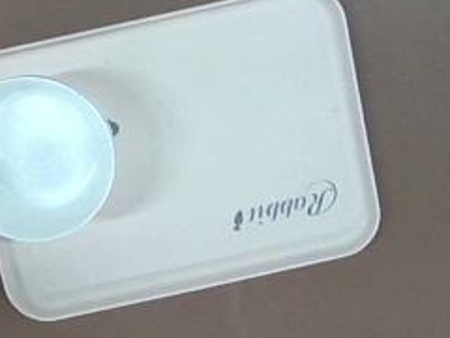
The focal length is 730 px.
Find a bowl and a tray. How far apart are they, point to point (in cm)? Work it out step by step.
Bowl: pixel (30, 156), depth ≈ 55.6 cm
Tray: pixel (254, 122), depth ≈ 57.0 cm
Offset in the image plane ≈ 17.4 cm
Depth offset = 57.0 − 55.6 = 1.4 cm
Straight-line distance = √(offset in the image plane² + depth offset²) = √(17.4² + 1.4²) = 17.5 cm
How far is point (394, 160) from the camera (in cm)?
58.0
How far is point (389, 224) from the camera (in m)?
0.587
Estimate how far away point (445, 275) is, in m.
0.595
